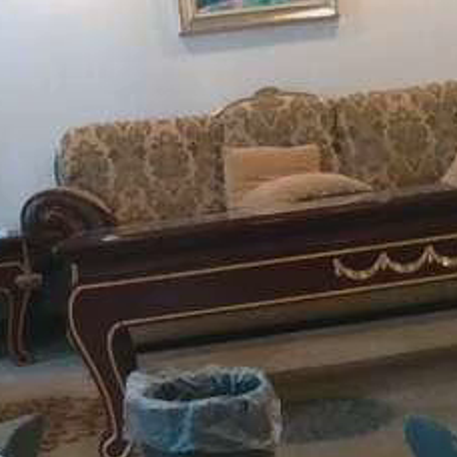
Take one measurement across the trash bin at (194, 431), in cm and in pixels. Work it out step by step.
Actual size: about 24.4 cm
Opposite edges: (127, 431), (279, 431)
Apparent size = 279 - 127 = 152 px
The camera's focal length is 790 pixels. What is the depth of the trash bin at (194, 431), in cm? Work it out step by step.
Distance = focal length * actual size / apparent size = 790 * 24.4 / 152 = 126.8 cm
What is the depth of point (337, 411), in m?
1.969
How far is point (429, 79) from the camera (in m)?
3.988
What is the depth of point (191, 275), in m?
1.799
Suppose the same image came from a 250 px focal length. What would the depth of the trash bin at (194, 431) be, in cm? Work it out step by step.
Distance = focal length * actual size / apparent size = 250 * 24.4 / 152 = 40.1 cm
